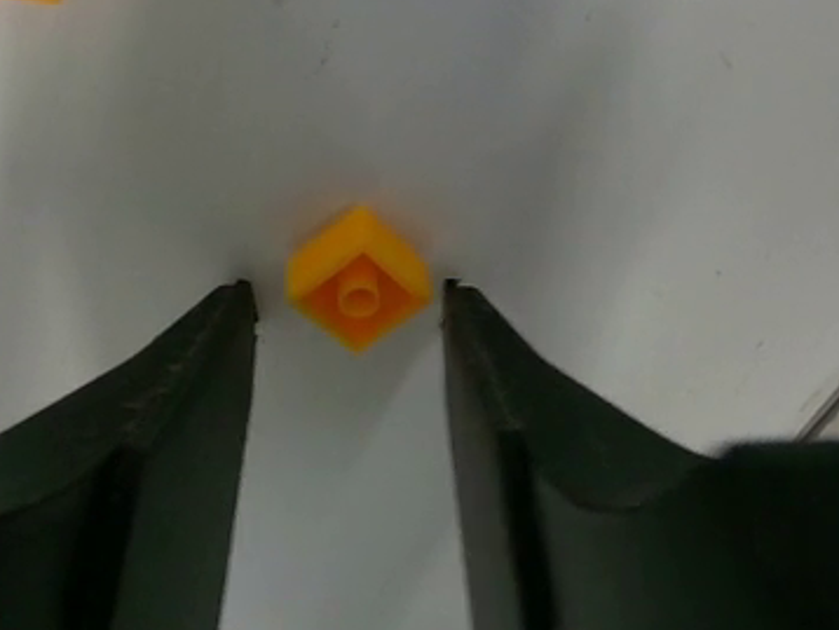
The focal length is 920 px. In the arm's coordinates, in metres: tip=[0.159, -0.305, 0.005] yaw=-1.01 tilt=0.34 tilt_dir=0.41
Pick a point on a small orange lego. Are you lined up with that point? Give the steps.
Small orange lego: at (355, 279)
Going straight down, the gripper lands at: (344, 302)
Offset right in the image ≈ 0.002 m
Offset up in the image ≈ 0.009 m
Image right, in the arm's axes = (cos(yaw), sin(yaw)) = (cos(-1.01), sin(-1.01)) = (0.532, -0.847)
Image up, in the arm's axes = (-sin(yaw), cos(yaw)) = (0.847, 0.532)
Move = offset right × image right + offset up × image up = 0.002 × (0.532, -0.847) + 0.009 × (0.847, 0.532) = (0.009, 0.003) m
Goal = tip + move = (0.159, -0.305) + (0.009, 0.003) = (0.168, -0.302) m
Distance to move = √(0.009² + 0.003²) = 0.009 m
Lined up (within 0.02 m)? 0.009 < 0.02, so yes
